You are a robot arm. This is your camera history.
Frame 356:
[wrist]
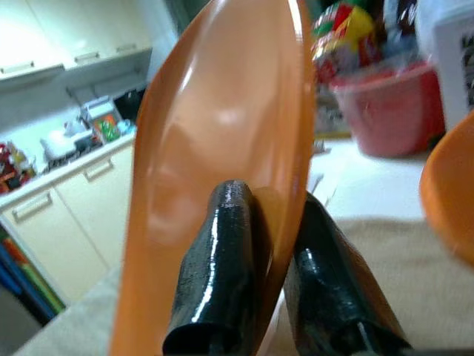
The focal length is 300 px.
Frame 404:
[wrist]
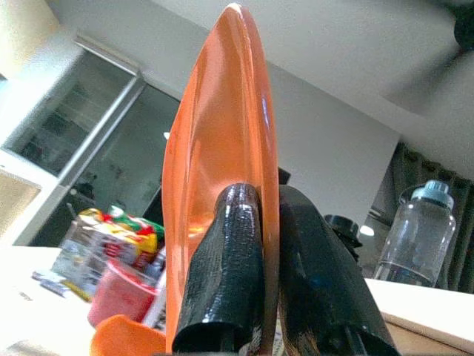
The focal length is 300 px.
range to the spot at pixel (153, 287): 47.6 centimeters
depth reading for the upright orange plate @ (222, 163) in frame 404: 14.6 centimeters
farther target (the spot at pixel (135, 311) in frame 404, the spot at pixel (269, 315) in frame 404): the spot at pixel (135, 311) in frame 404
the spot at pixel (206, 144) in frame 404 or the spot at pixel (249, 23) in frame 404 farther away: the spot at pixel (206, 144) in frame 404
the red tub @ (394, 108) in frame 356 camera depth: 27.7 centimeters
